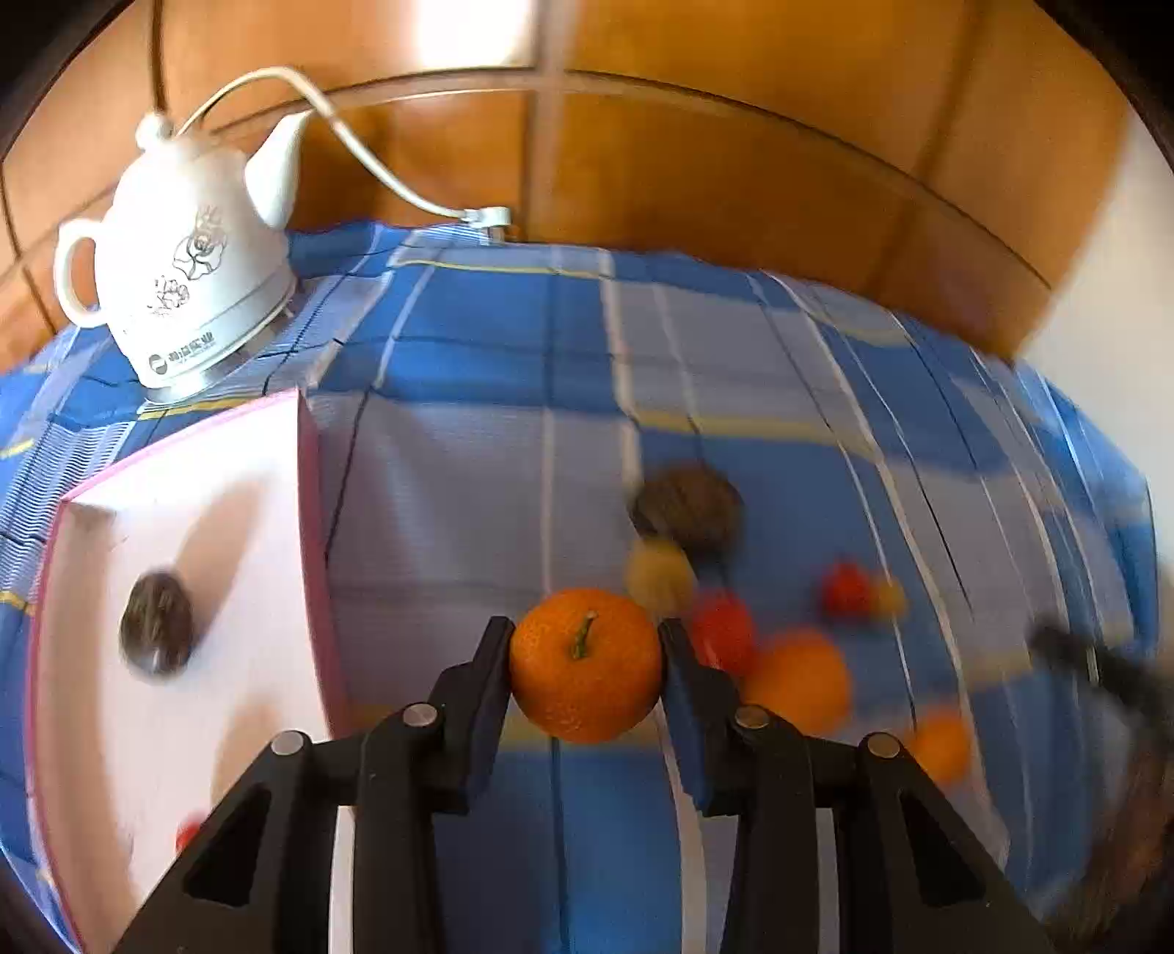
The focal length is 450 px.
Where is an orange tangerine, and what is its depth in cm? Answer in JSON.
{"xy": [584, 665], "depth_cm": 9.4}
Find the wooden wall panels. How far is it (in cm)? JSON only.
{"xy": [661, 147], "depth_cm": 29.1}
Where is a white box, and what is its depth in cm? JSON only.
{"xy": [241, 588], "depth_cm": 14.9}
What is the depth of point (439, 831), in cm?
11.6
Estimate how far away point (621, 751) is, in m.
0.138
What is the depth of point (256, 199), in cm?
17.3
